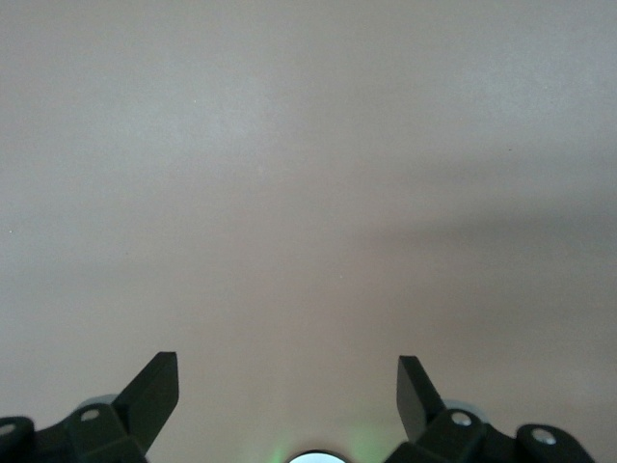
The distance from the camera to point <491, 356> comes out to 62.2 centimeters.
Of point <565, 82> and point <46, 278>, nearest the camera position is point <565, 82>.
Point <534, 45> has a depth from the camera of 50.5 centimeters.
Point <511, 378> appears at a camera distance of 63.0 centimeters.
